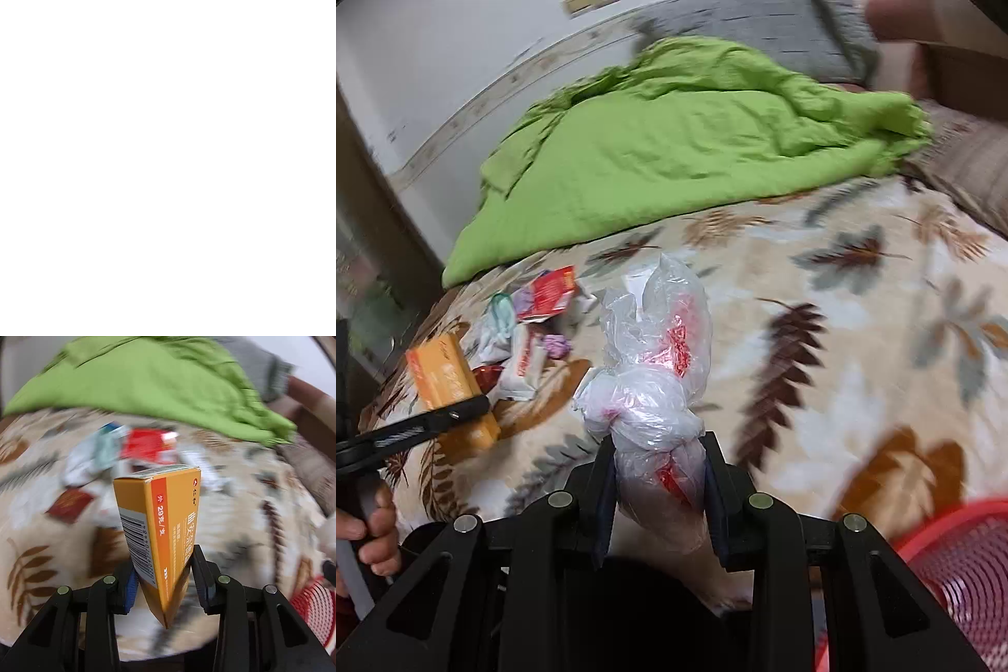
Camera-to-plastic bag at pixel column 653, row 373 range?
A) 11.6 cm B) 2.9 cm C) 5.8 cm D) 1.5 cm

A)

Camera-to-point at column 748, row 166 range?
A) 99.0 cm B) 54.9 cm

B)

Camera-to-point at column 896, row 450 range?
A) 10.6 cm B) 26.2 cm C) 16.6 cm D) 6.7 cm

C)

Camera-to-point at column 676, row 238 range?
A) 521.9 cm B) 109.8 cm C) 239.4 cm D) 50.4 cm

D)

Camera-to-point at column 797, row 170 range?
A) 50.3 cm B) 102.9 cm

A)

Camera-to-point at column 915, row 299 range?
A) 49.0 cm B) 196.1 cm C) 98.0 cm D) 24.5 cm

D)

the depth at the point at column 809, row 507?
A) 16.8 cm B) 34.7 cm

A)

